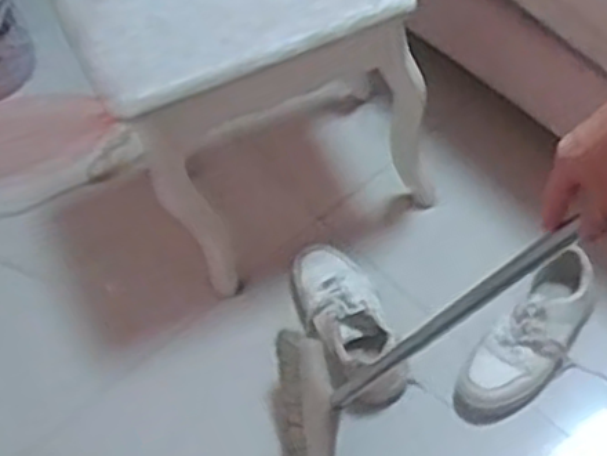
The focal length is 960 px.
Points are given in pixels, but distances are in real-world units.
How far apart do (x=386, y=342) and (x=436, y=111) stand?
44.9 cm

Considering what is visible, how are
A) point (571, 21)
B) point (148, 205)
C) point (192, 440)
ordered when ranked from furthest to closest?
point (148, 205) > point (192, 440) > point (571, 21)

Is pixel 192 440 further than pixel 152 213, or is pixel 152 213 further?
pixel 152 213

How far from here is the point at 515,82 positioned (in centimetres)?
163.8

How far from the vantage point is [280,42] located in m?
1.185

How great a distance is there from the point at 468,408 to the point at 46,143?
858mm

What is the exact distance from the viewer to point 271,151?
1.618m

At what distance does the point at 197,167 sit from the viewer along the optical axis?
5.089ft

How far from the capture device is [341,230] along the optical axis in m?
1.559

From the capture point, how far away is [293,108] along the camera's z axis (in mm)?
1639

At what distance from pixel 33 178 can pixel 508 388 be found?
0.892 m

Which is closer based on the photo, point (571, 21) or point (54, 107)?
point (571, 21)

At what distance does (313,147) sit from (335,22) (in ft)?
1.484

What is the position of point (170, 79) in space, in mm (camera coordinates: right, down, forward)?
(-142, -164, 1176)

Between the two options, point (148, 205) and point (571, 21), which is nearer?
point (571, 21)

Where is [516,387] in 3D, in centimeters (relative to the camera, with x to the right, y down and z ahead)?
(29.6, 22.2, 131.1)

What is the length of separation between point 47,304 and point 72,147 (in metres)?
0.267

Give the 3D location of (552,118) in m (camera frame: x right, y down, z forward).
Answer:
(0.435, -0.196, 1.665)

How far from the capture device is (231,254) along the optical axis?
4.968 ft

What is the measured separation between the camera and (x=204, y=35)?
3.908ft

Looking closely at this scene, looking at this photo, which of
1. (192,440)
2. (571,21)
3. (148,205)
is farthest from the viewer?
(148,205)

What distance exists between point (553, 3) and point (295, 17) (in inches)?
15.14

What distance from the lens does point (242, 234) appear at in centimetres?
152.7
